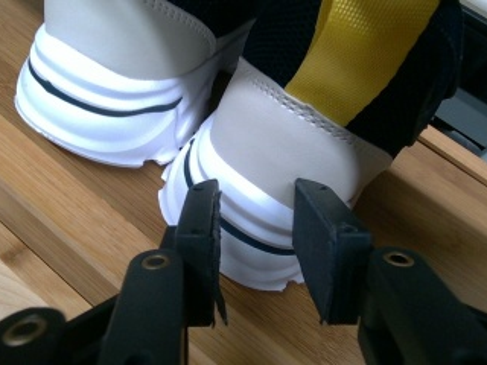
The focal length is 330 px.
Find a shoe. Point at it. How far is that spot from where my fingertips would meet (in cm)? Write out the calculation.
Where the fingertips would meet: pixel (255, 201), depth: about 11.2 cm
Shoe: pixel (343, 81), depth: about 9.2 cm
Ahead = object depth - fingertip depth = 9.2 - 11.2 = -2.0 cm
Right of the fingertips: about 2.3 cm
Down from the fingertips: about -3.5 cm
Distance = sqrt(ahead^2 + right^2 + down^2) = sqrt((-2.0)^2 + 2.3^2 + (-3.5)^2) = 4.6 cm
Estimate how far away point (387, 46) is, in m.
0.083
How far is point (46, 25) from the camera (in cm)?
12.9
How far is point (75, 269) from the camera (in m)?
0.293
